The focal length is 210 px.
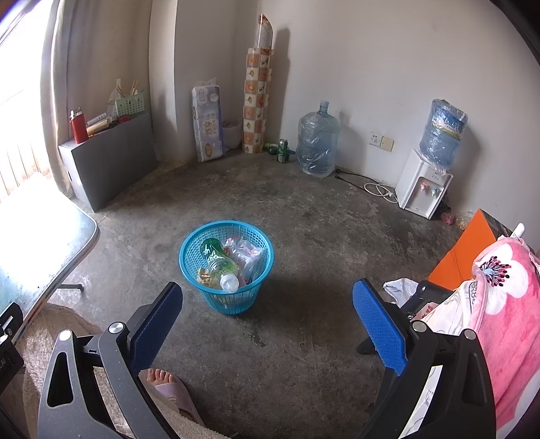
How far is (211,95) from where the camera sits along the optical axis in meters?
1.160

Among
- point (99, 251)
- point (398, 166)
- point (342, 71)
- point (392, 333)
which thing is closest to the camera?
point (392, 333)

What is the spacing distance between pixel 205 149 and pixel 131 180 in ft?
1.736

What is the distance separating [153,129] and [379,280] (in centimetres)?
163.3

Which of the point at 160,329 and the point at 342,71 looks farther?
the point at 342,71

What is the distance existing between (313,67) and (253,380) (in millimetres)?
1685

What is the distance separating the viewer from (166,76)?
3.215 feet

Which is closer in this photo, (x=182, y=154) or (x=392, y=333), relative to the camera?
(x=392, y=333)

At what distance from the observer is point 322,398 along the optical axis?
428 mm

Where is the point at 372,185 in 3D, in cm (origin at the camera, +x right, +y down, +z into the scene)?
(71.7, -24.4, 135.8)

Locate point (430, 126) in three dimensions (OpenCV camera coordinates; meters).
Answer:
(0.933, -0.546, 0.886)

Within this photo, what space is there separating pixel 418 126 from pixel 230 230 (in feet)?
4.543

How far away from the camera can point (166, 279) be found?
68.6 centimetres

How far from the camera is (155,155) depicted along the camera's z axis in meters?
1.359

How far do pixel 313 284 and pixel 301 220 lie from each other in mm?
352

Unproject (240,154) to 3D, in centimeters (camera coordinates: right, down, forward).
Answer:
(-21.4, -48.2, 151.4)

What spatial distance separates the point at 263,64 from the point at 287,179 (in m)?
0.803

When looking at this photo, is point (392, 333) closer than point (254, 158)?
Yes

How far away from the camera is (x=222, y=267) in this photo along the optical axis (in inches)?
19.19

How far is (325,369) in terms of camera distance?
498 mm

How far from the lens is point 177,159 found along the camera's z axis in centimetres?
133.5

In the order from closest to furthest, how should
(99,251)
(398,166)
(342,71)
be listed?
(99,251) < (342,71) < (398,166)

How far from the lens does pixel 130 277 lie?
2.172ft
